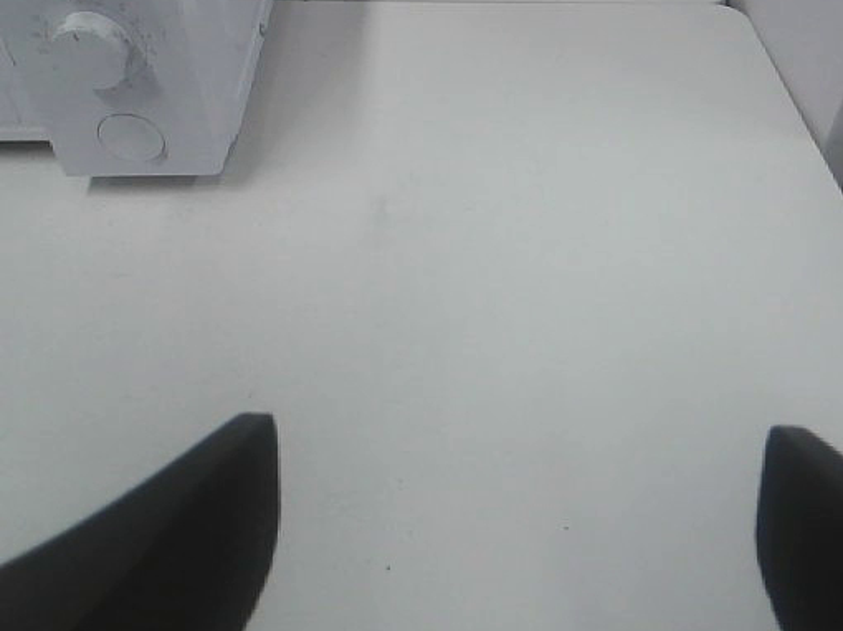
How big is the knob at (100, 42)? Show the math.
True size ≈ 3.7 cm
Edge pixels: (69, 74), (118, 25)
Apparent size = √((118 − 69)² + (74 − 25)²) = 69 px
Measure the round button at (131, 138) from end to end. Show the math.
True size ≈ 3.6 cm
Edge pixels: (98, 138), (162, 138)
Apparent size = 162 − 98 = 64 px
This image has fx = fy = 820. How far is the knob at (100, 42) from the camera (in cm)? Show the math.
Depth = focal length × true size ÷ apparent size = 820 × 3.7 ÷ 69 = 44.0 cm
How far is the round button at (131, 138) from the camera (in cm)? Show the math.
Depth = focal length × true size ÷ apparent size = 820 × 3.6 ÷ 64 = 46.1 cm
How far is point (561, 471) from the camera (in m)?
0.397
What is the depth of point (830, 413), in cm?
42.8
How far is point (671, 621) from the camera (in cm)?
35.0
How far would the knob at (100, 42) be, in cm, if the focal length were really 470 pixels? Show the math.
Depth = focal length × true size ÷ apparent size = 470 × 3.7 ÷ 69 = 25.2 cm
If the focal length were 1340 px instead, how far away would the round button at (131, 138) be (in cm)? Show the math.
Depth = focal length × true size ÷ apparent size = 1340 × 3.6 ÷ 64 = 75.4 cm
